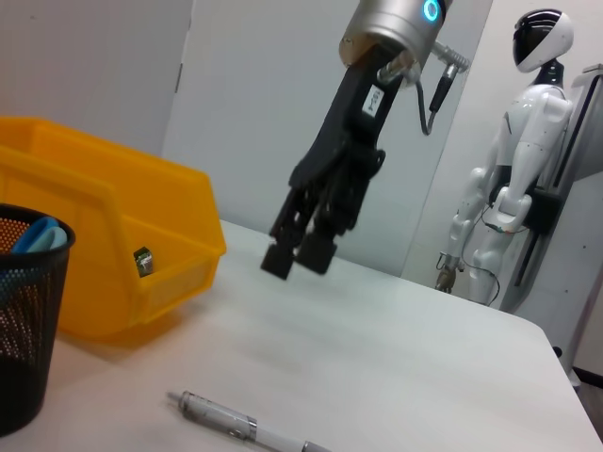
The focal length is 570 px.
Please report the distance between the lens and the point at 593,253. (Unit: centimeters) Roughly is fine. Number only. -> 192
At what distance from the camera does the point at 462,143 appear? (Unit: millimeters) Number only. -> 2490
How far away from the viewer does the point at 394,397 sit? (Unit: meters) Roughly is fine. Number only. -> 0.46
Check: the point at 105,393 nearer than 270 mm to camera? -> no
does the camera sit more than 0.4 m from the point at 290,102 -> yes
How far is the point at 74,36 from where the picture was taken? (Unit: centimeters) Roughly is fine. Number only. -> 60
